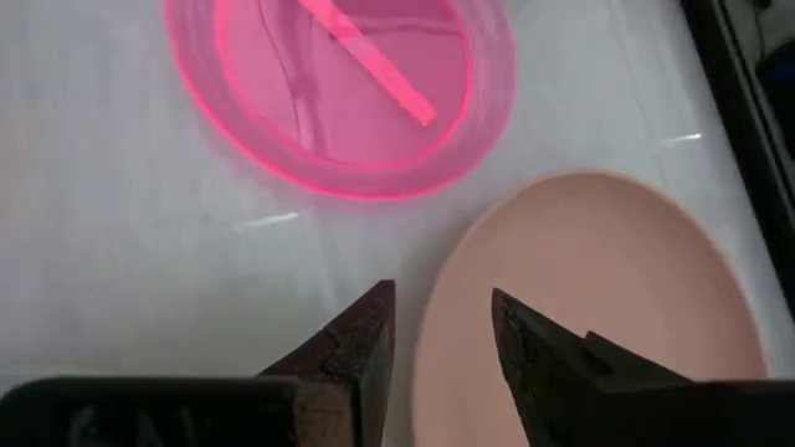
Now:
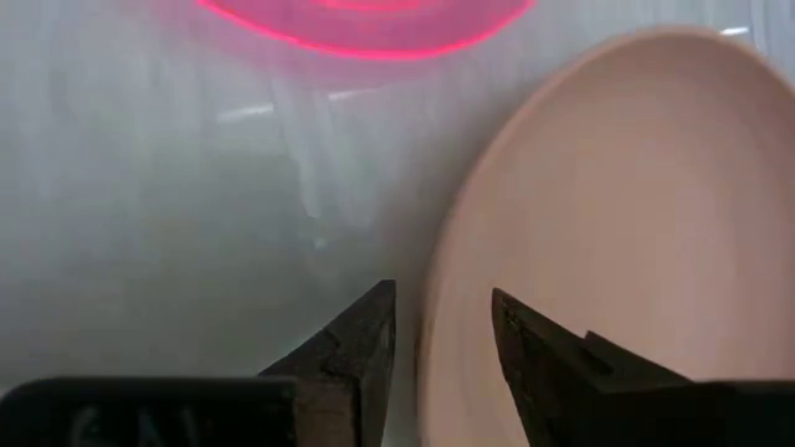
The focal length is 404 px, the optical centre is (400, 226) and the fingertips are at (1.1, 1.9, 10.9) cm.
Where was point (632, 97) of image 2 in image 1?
[560, 211]
